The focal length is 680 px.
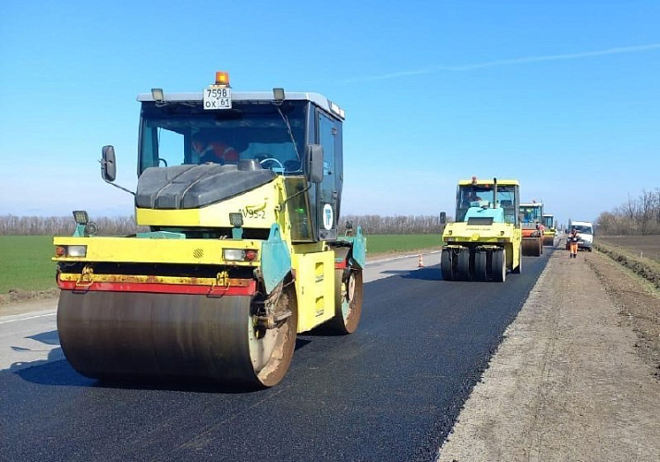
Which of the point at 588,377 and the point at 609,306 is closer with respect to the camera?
the point at 588,377

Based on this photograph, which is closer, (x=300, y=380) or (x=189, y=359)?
(x=189, y=359)

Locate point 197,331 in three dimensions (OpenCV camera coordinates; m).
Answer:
(-1.08, 0.82, 5.52)

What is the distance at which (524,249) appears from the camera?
34094 mm

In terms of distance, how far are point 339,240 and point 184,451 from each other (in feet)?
16.2

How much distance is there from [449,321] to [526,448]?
6350 mm

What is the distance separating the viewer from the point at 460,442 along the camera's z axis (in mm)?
4941

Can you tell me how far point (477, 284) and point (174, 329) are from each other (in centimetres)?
1373

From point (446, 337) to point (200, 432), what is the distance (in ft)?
17.0

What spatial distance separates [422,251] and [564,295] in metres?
28.3

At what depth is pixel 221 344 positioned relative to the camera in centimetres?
553

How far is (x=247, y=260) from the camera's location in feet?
18.1

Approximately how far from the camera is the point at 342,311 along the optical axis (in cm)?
905

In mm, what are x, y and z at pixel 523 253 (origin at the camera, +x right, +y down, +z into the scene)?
(9955, 1164, 34844)

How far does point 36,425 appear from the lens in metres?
5.16

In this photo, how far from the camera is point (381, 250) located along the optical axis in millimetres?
43500

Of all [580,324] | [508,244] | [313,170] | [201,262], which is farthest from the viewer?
[508,244]

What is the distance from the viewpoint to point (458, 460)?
15.0ft

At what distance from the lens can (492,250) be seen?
1855 centimetres

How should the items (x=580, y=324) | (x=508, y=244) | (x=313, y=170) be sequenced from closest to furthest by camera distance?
(x=313, y=170) → (x=580, y=324) → (x=508, y=244)

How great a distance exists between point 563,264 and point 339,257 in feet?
69.5

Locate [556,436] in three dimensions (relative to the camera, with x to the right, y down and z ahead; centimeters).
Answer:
(171, 156, 512)

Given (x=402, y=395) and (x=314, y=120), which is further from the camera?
(x=314, y=120)
